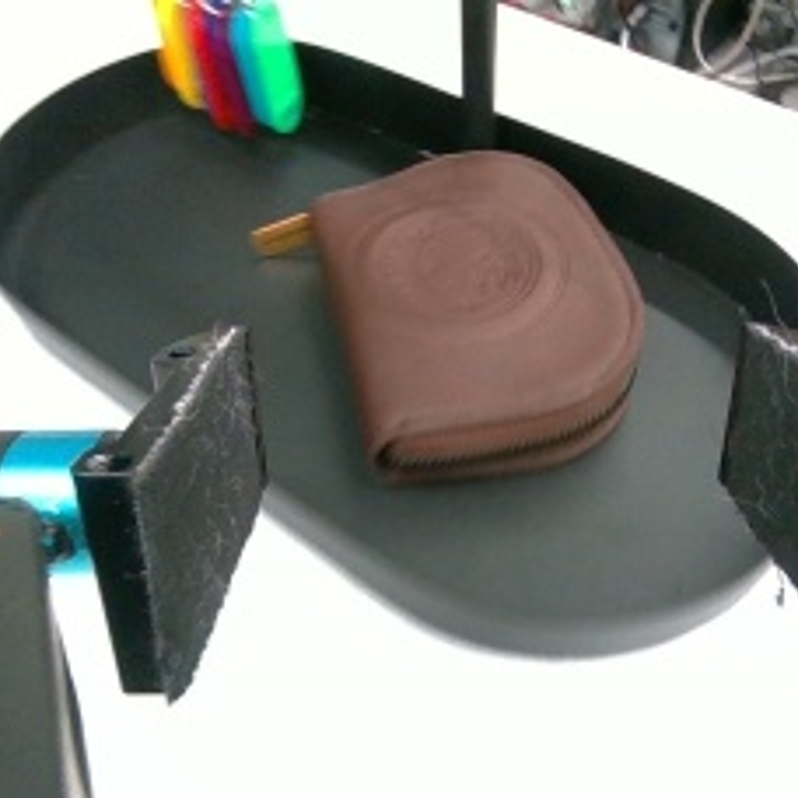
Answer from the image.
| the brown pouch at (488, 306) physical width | 0.082m |
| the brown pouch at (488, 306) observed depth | 0.212m |
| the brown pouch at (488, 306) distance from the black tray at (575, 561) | 0.073m |
